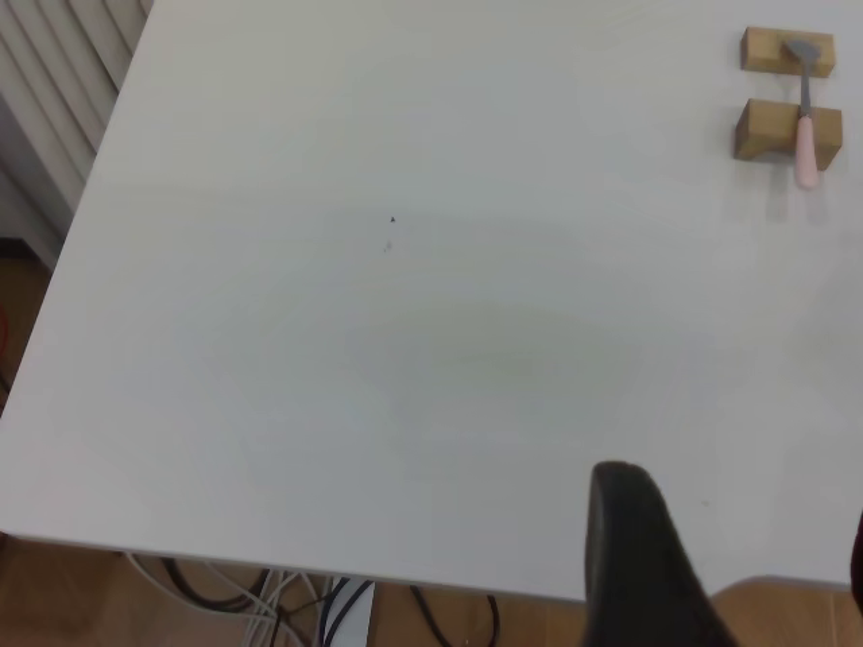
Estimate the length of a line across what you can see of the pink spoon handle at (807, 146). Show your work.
True size ≈ 4.8 cm
Edge pixels: (807, 116), (807, 188)
Size in the image = 188 − 116 = 72 px
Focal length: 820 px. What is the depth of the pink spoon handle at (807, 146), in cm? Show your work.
Distance from the camera = focal length × true size / size in the image = 820 × 4.8 / 72 = 54.7 cm
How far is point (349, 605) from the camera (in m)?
1.438
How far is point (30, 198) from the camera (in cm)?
84.4
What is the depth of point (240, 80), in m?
0.613
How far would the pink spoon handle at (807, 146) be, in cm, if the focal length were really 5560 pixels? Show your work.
Distance from the camera = focal length × true size / size in the image = 5560 × 4.8 / 72 = 370.7 cm
